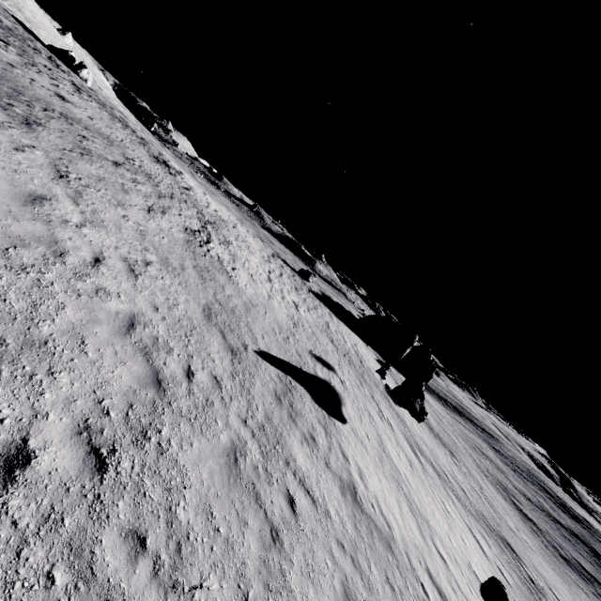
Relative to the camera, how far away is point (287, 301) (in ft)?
75.6

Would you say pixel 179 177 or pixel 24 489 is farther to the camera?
pixel 179 177

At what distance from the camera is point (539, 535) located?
3797 cm

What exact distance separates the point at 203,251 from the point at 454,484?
29121 millimetres

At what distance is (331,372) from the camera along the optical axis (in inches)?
755

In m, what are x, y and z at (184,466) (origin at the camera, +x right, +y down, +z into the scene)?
(-2.26, 3.22, 5.84)

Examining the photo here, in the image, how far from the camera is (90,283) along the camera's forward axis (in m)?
7.33

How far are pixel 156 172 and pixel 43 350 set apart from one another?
16.8 metres

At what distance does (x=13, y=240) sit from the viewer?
636 centimetres

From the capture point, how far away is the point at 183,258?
1305 cm

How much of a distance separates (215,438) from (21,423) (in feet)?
12.2

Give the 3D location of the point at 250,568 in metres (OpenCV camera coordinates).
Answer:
(-0.91, 4.83, 5.41)

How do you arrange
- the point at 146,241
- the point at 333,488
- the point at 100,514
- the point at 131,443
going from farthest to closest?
the point at 146,241, the point at 333,488, the point at 131,443, the point at 100,514

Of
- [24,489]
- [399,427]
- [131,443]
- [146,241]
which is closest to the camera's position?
[24,489]

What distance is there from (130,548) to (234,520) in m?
2.14

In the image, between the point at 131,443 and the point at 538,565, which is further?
the point at 538,565

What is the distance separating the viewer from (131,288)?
8.55 meters

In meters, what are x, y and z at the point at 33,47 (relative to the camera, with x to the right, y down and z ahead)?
(-17.56, -16.63, 19.75)

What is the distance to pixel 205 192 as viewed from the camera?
31.4 meters

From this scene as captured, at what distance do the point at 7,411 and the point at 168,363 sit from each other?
11.3ft

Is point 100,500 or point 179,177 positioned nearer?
point 100,500

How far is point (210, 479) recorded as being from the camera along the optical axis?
20.1ft

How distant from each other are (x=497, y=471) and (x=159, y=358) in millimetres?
64459
